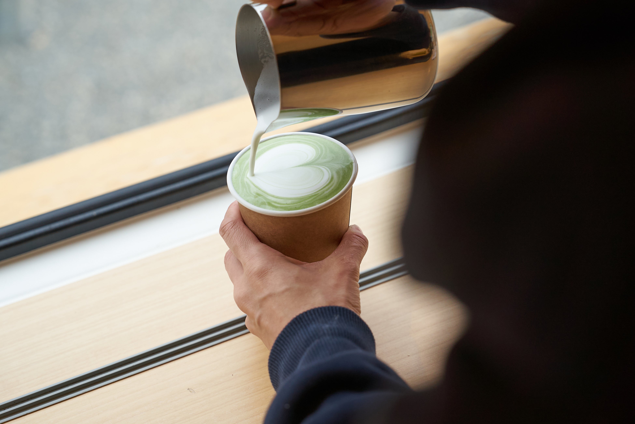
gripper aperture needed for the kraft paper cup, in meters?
0.094 metres
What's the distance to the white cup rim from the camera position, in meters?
0.387 metres
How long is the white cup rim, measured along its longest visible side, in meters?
0.091 metres
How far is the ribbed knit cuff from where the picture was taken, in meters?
0.355 metres
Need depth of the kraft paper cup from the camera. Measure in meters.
0.401 metres
